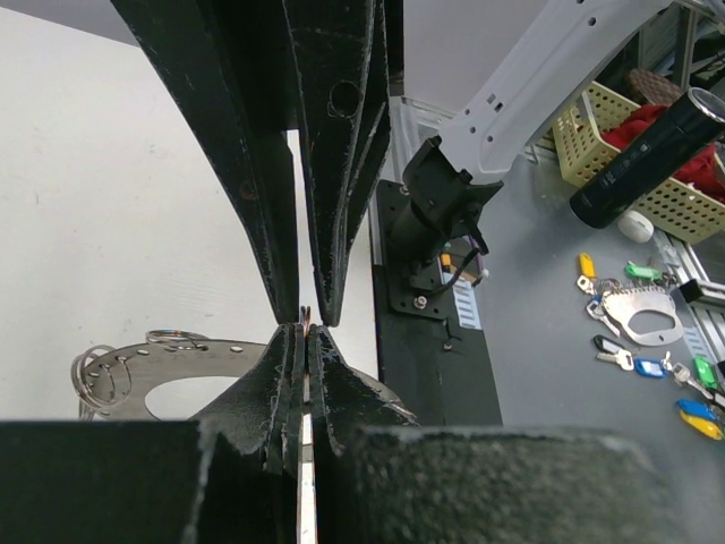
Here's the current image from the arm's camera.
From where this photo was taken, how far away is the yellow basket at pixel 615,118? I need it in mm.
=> approx. 869mm
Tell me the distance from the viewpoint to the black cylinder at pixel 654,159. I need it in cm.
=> approx. 64.6cm
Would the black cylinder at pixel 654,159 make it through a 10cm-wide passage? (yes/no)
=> yes
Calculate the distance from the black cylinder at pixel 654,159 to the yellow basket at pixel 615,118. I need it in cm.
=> approx. 27.2cm
